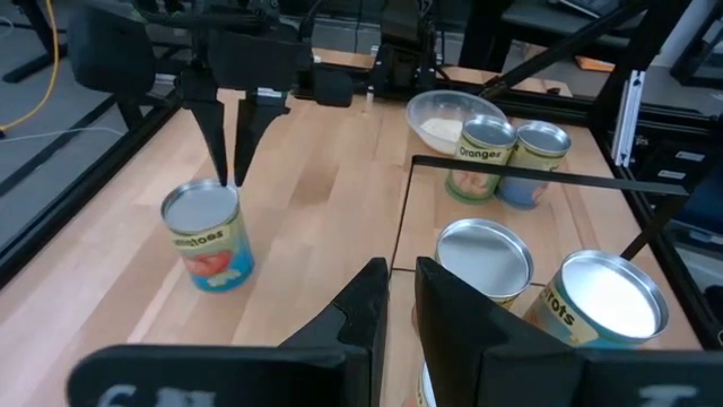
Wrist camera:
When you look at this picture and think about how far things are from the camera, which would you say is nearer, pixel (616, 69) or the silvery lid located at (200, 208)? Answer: silvery lid located at (200, 208)
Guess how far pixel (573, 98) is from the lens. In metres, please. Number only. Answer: 0.690
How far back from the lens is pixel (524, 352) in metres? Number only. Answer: 0.056
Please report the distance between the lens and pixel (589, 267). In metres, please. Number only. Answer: 0.258
